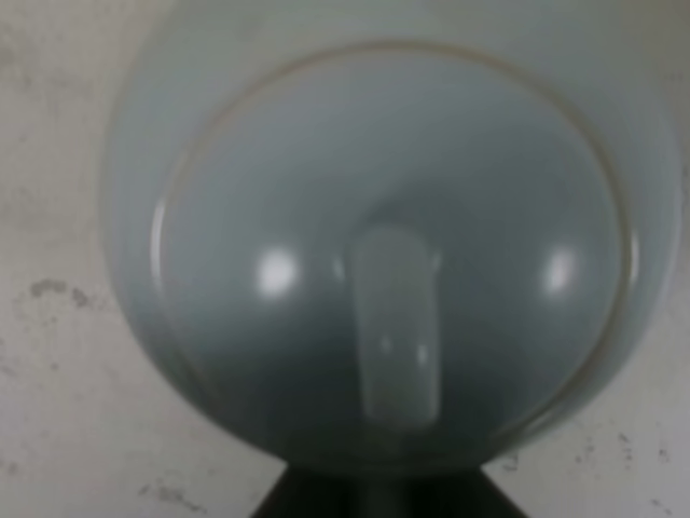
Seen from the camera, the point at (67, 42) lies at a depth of 129 mm.
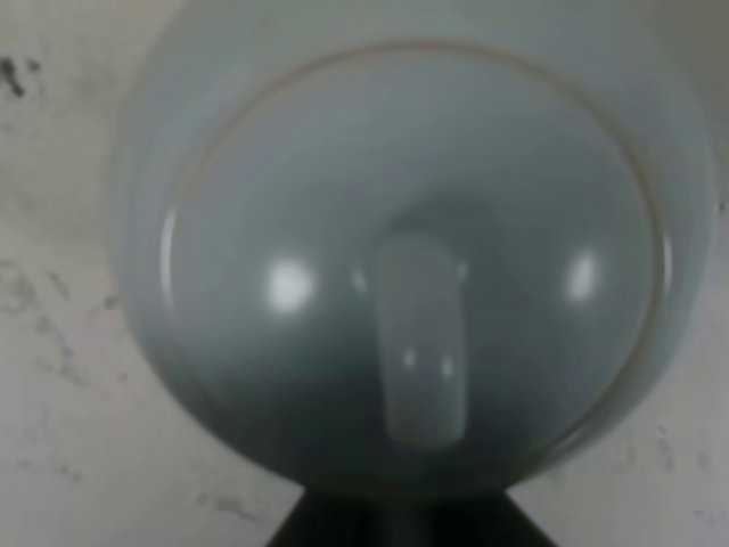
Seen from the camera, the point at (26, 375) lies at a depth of 179 mm.
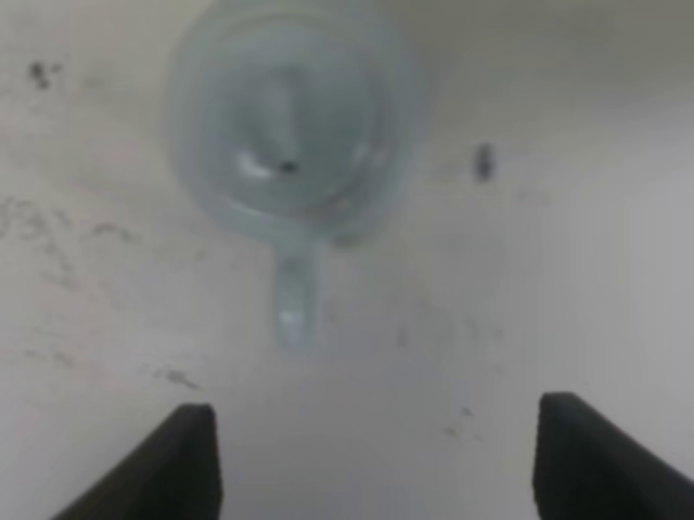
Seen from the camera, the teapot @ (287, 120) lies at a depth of 224 mm.
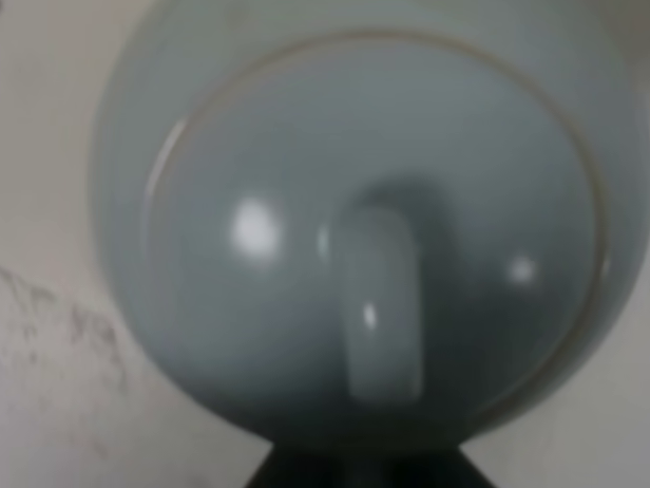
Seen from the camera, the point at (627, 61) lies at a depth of 229 mm.
